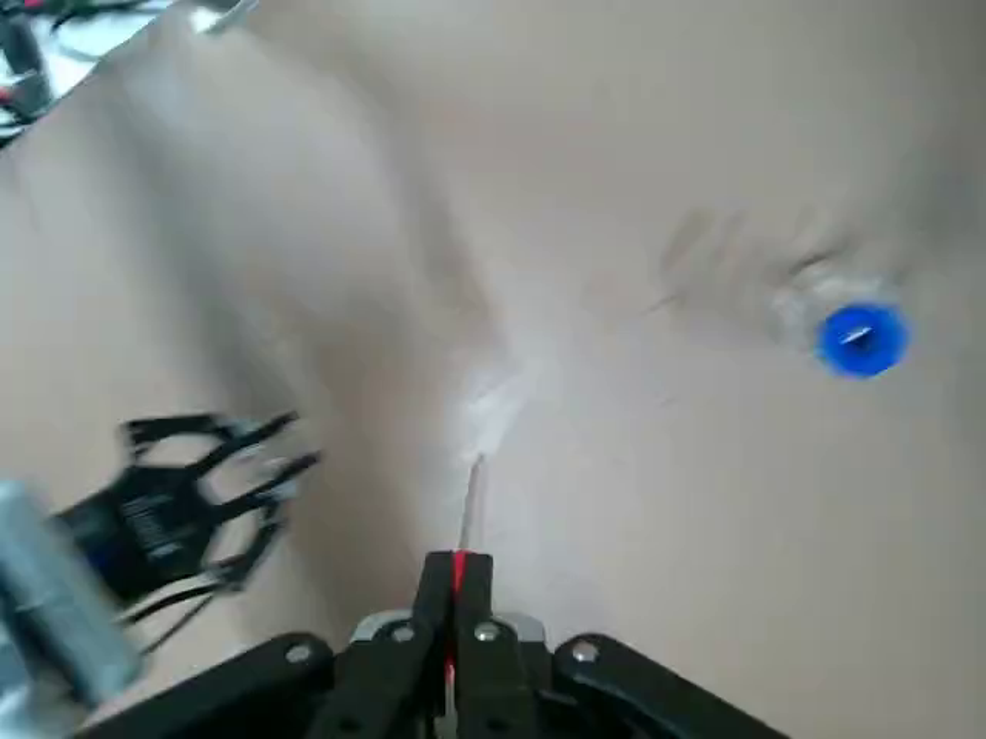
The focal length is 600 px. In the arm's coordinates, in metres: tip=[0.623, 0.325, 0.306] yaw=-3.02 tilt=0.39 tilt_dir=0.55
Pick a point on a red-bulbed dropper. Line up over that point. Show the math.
Red-bulbed dropper: at (472, 510)
Going straight down, the gripper lands at: (632, 339)
Gap right in the picture ≈ -0.129 m
Gap up in the picture ≈ -0.160 m
Picture right, in the arm's axes = (cos(yaw), sin(yaw)) = (cos(-3.02), sin(-3.02)) = (-0.993, -0.121)
Picture up, in the arm's axes = (-sin(yaw), cos(yaw)) = (0.121, -0.993)
Move = gap right · picture right + gap up · picture up = -0.129 · (-0.993, -0.121) + (-0.160) · (0.121, -0.993) = (0.109, 0.174) m
Goal = tip + move = (0.623, 0.325) + (0.109, 0.174) = (0.732, 0.499) m
Length of the move = √(0.109² + 0.174²) = 0.205 m
Already lined up (within 0.02 m)? 0.205 ≥ 0.02, so no
